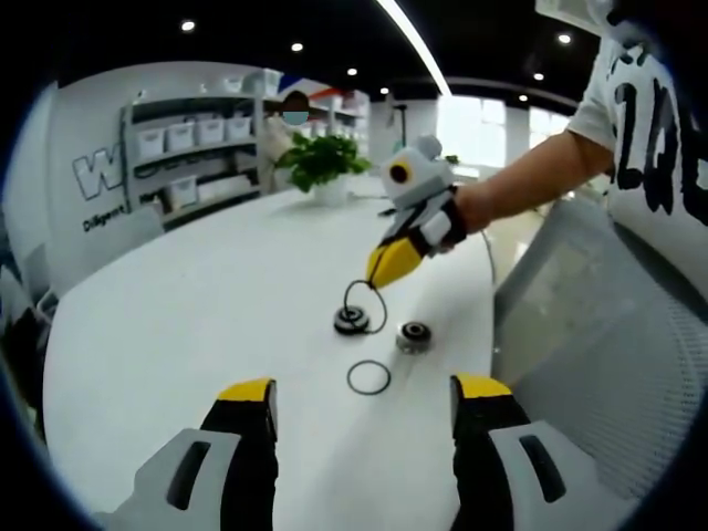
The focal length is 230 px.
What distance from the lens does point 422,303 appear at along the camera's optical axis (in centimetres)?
32.9

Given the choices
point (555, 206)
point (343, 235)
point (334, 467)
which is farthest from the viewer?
point (343, 235)

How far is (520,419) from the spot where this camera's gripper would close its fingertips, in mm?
80

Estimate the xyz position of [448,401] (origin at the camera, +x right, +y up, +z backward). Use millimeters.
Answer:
(84, -124, -188)

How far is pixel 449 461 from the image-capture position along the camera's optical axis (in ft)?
0.43

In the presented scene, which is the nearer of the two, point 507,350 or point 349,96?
point 507,350

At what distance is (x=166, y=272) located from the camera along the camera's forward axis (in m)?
0.44

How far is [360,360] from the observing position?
0.798 ft

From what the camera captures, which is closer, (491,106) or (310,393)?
(310,393)

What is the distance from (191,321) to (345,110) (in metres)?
4.28

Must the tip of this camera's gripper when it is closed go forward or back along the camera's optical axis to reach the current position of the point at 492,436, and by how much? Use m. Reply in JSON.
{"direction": "back", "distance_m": 0.061}

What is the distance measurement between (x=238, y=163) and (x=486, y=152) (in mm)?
4465

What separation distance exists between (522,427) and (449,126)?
208.11 inches

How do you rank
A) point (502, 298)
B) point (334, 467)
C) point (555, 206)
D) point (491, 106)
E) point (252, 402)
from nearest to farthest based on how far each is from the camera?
1. point (252, 402)
2. point (334, 467)
3. point (555, 206)
4. point (502, 298)
5. point (491, 106)

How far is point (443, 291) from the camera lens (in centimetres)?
35.6

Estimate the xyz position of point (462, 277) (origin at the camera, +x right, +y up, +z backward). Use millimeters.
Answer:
(184, -12, -393)

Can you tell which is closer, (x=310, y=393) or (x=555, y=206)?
(x=310, y=393)

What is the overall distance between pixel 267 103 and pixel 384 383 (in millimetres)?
3005

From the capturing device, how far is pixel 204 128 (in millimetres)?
1526

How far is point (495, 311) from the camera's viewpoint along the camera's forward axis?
0.35 meters

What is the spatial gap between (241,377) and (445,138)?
17.000 ft

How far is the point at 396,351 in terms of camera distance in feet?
0.83

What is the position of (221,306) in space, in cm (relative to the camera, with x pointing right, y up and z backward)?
(-22.2, -5.8, -32.8)

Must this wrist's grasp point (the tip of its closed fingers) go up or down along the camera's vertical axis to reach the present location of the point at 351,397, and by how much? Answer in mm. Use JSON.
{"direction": "down", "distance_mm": 62}

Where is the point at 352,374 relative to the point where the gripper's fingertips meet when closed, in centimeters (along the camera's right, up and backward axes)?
(-1.1, -4.8, -11.0)

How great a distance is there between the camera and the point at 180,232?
76.2 cm

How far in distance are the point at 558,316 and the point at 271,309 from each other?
37.9 cm
